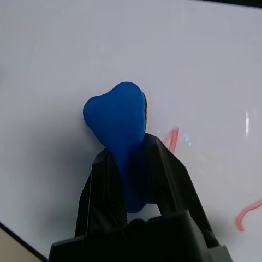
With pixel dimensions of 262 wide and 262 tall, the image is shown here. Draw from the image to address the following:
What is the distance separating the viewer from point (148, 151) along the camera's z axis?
10.6 cm

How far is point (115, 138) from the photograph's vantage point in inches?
4.81

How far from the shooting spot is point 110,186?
100 mm

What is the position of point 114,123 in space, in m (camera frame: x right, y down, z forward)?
(-0.009, -0.004, 0.123)

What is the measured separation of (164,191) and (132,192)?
43 mm

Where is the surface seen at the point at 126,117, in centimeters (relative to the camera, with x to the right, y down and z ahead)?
(-0.3, -0.8, 12.3)

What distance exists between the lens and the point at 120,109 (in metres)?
0.124

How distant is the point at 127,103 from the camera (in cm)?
12.5

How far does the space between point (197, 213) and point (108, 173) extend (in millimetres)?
45

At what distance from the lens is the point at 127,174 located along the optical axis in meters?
0.123

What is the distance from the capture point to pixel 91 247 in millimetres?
67

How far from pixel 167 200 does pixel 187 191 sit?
0.010 meters

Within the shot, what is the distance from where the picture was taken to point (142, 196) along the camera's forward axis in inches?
5.00
